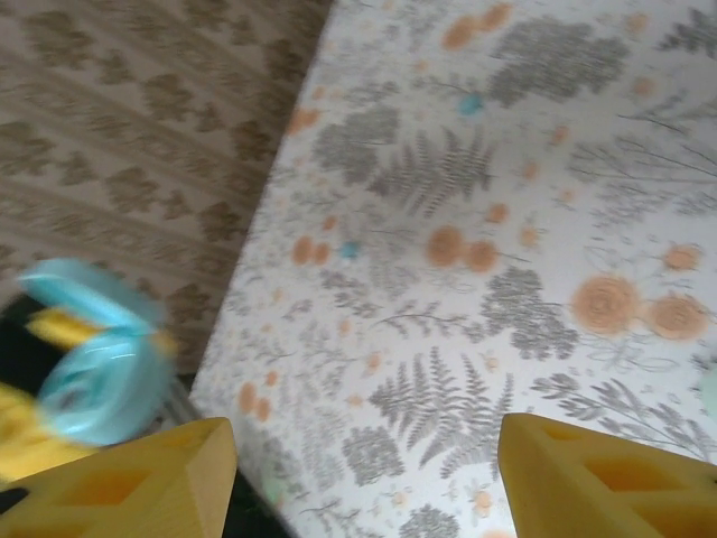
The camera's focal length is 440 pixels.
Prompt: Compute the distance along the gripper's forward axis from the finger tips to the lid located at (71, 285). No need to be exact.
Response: 55mm or so.

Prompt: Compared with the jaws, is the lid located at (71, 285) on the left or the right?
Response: That's left.

